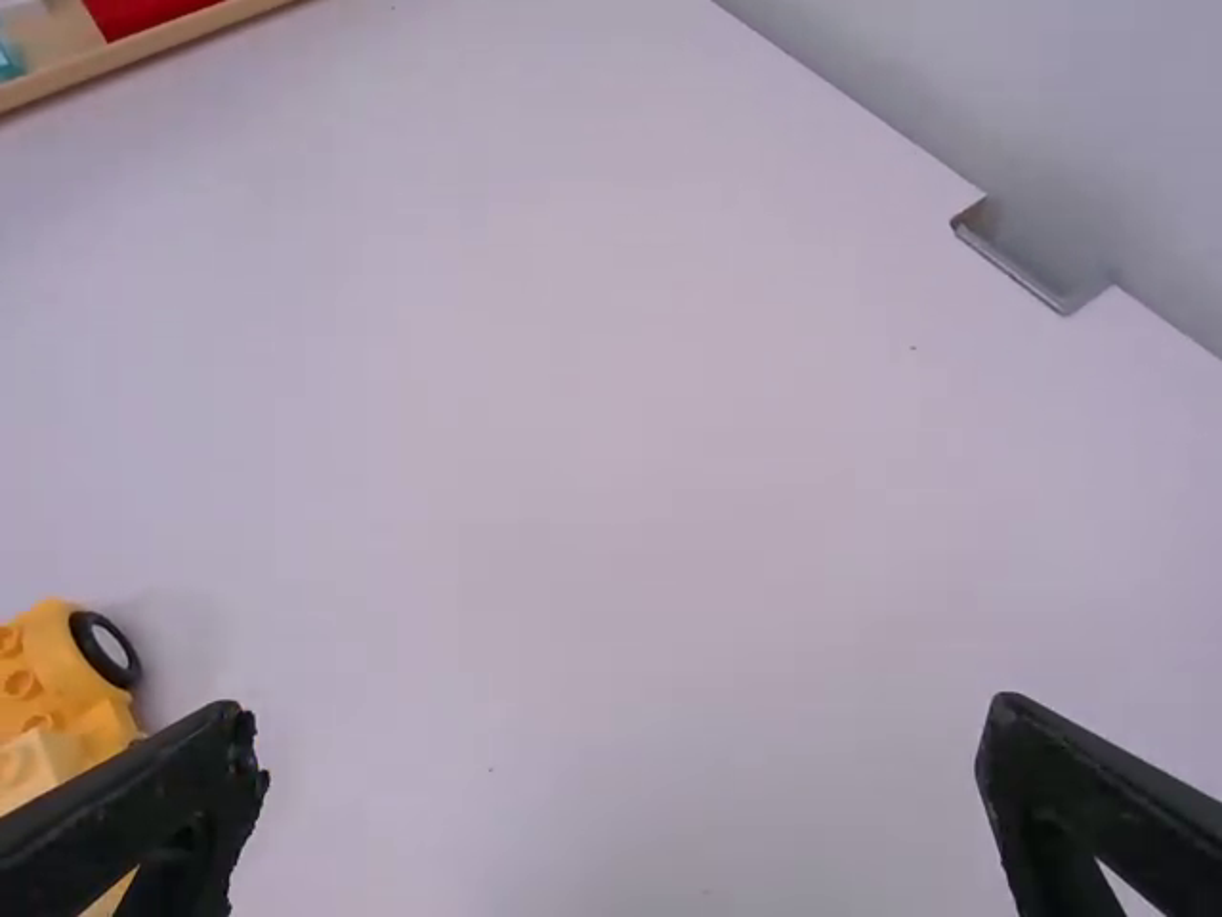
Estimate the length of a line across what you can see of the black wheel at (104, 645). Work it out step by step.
Actual span ≈ 2.8 cm
Opposite edges: (76, 612), (135, 682)
Span in pixels = √((135 - 76)² + (682 - 612)²) = 92 px
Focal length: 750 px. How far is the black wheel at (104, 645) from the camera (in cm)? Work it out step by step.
Distance from the camera = focal length · actual span / span in pixels = 750 · 2.8 / 92 = 22.8 cm
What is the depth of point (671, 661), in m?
0.24
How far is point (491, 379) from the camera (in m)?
0.29
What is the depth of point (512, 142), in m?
0.35
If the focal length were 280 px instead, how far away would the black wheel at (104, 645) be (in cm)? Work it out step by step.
Distance from the camera = focal length · actual span / span in pixels = 280 · 2.8 / 92 = 8.5 cm
